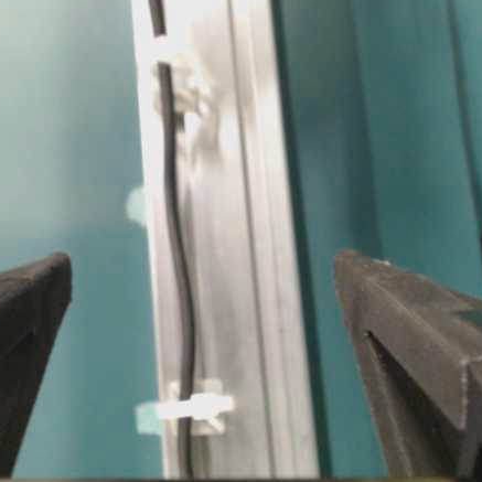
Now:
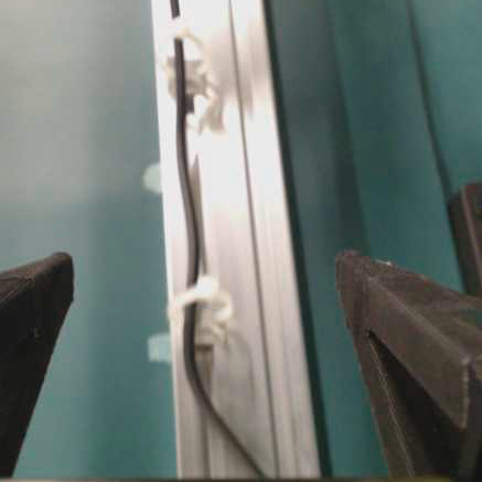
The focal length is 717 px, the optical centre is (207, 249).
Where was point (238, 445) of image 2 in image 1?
out of view
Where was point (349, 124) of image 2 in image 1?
[369, 134]
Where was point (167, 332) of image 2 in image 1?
[156, 398]
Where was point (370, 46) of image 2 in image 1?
[397, 32]
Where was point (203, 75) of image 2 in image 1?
[195, 89]
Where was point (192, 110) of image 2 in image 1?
[182, 129]
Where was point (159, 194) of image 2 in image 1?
[144, 225]
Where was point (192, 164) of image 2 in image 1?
[183, 195]
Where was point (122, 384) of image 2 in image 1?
[106, 456]
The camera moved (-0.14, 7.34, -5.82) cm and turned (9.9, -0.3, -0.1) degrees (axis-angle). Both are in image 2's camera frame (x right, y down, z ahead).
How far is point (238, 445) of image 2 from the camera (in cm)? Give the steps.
Match in image 1: out of view, so can't triangulate
Depth by eye ≈ 30.4 cm
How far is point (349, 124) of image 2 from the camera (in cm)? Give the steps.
Match in image 1: (369, 134)
Lens distortion: small
Corrected for the turn = (369, 134) rotated by (-9.9, 0.3, 0.1) degrees = (371, 259)
Disparity in y = 259 − 124 = 135 px
Pixels from centre = 259 − 249 = 10 px
Depth = (focal length × move down − pixels from centre × move ahead) / disparity = (717 × 7.34 − 10 × (-5.82)) / 135 = (5262.78 − (-58.2)) / 135 = 5320.98 / 135 = 39.4 cm
